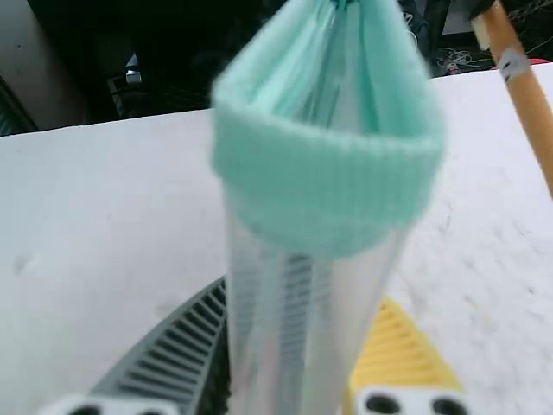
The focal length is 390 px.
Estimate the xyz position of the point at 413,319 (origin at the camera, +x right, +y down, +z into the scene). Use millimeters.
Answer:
(93, 75, 266)

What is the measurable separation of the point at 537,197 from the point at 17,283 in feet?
1.441

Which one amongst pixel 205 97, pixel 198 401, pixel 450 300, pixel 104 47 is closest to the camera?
pixel 198 401

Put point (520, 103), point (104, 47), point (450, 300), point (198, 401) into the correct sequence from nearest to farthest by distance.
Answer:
point (198, 401), point (520, 103), point (450, 300), point (104, 47)

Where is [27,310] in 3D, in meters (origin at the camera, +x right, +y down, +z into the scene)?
(-0.176, 0.072, 0.276)

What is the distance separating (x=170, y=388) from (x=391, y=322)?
0.187 ft

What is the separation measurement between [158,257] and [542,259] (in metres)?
0.299

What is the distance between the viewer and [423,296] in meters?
0.280

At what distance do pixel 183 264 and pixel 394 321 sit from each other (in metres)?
0.226

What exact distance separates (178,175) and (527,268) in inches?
12.15

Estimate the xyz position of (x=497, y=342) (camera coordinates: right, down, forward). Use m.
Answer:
(0.143, 0.087, 0.253)

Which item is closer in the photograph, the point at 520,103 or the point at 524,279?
the point at 520,103

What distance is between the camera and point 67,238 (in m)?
0.325

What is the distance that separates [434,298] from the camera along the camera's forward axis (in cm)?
27.8

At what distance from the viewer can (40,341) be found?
0.259 metres

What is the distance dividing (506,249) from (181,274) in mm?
256

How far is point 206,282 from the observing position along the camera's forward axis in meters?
0.291

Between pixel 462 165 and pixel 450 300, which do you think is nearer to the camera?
pixel 450 300

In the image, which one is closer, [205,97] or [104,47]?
[205,97]

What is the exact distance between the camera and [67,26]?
125.5cm

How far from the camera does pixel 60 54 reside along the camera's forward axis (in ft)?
4.289

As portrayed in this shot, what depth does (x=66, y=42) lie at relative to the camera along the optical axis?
50.83 inches

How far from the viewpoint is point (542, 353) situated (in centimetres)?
24.7
